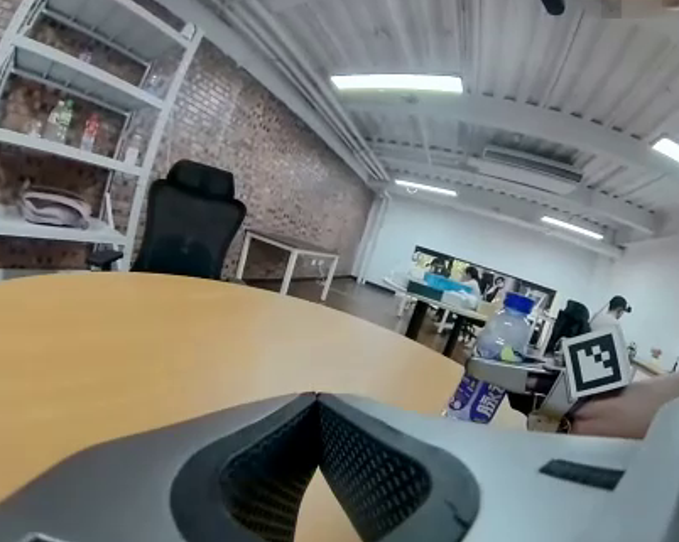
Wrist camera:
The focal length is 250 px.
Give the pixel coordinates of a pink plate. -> The camera can't see the pink plate from here.
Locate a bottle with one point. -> x=504, y=333
